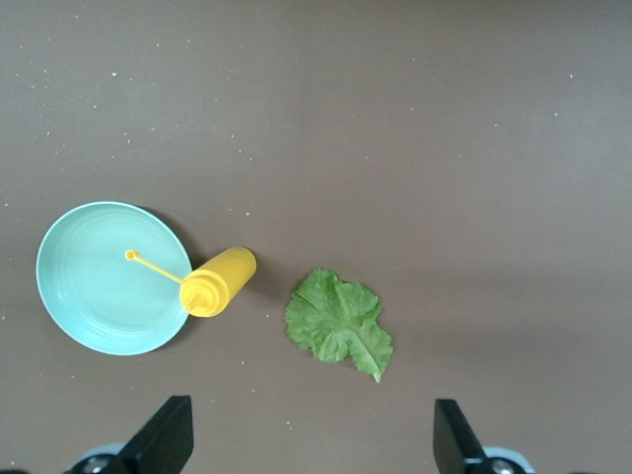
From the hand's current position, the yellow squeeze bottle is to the left.
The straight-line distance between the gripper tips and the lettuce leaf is 37 centimeters.
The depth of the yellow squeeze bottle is 39 centimeters.
